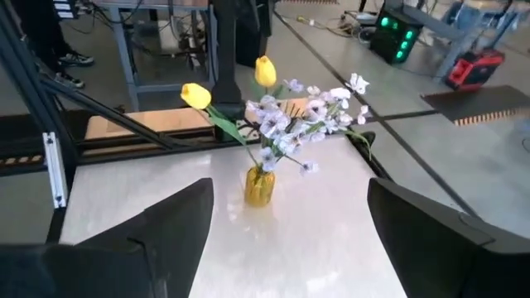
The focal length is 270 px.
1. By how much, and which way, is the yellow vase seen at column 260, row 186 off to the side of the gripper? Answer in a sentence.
The lateral shift required before the jaws line up with the yellow vase seen at column 260, row 186 is 18 mm to the left.
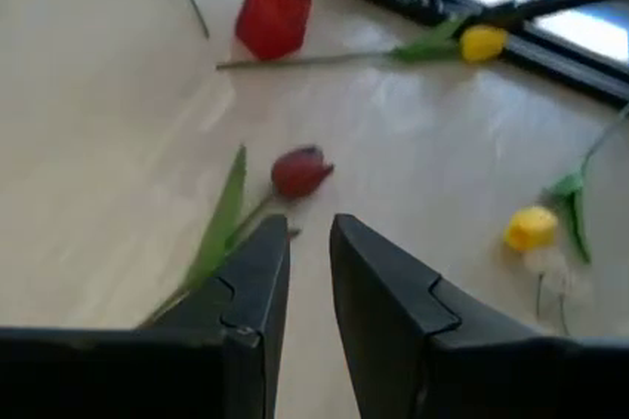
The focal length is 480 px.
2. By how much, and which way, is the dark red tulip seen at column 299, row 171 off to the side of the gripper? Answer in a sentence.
The lateral shift required before the jaws line up with the dark red tulip seen at column 299, row 171 is 24 mm to the right.
